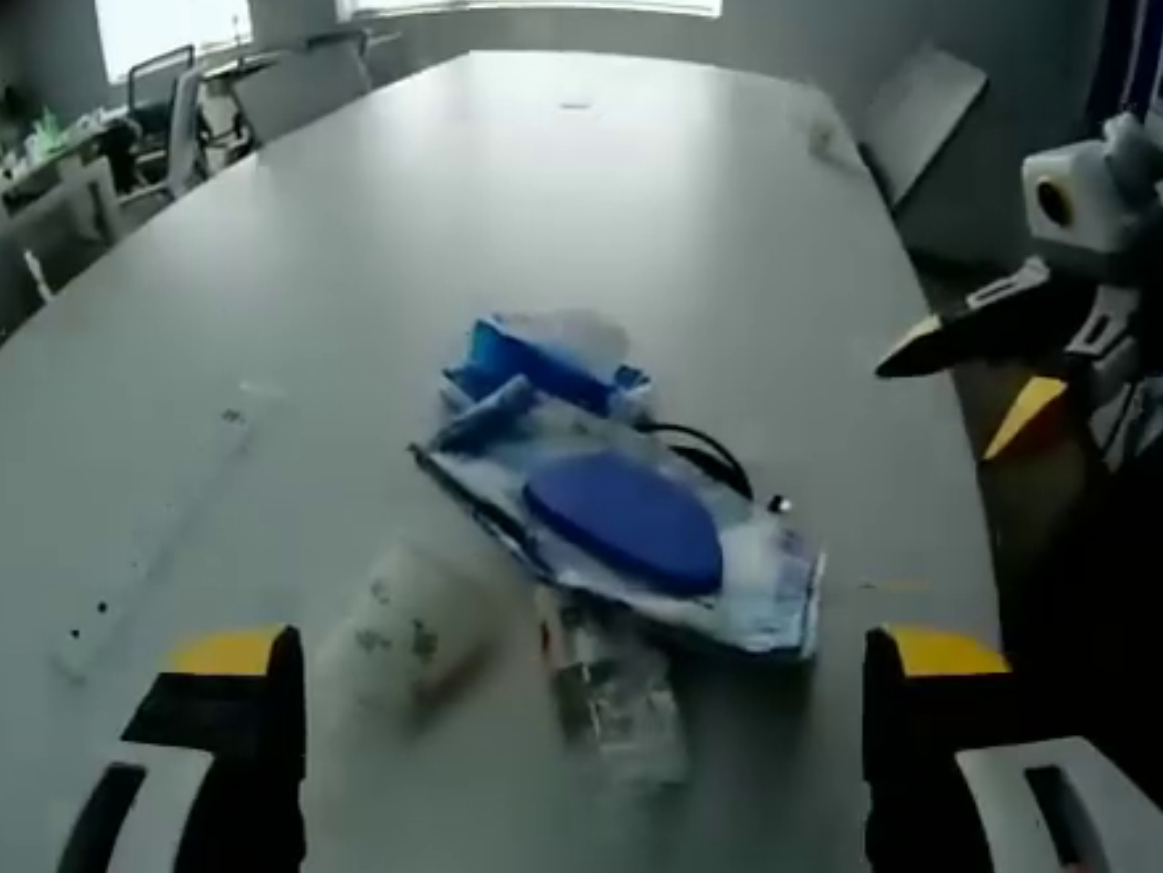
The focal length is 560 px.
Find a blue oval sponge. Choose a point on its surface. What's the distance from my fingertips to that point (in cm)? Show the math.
Where the fingertips would meet: at (599, 588), depth ≈ 12.4 cm
Blue oval sponge: at (621, 526), depth ≈ 27.4 cm
Forward = object depth − fingertip depth = 27.4 − 12.4 = 15.0 cm
Right of the fingertips ≈ 0.8 cm
Down from the fingertips ≈ 2.7 cm
Distance = √(forward² + right² + down²) = √(15.0² + 0.8² + 2.7²) = 15.3 cm
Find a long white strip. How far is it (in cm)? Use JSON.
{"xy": [151, 536], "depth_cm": 32.0}
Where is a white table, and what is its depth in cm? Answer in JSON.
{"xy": [665, 204], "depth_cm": 67.6}
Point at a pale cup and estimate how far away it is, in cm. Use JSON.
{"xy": [407, 626], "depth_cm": 23.7}
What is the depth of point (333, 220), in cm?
67.9
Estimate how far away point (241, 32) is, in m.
2.103
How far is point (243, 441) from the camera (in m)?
0.395
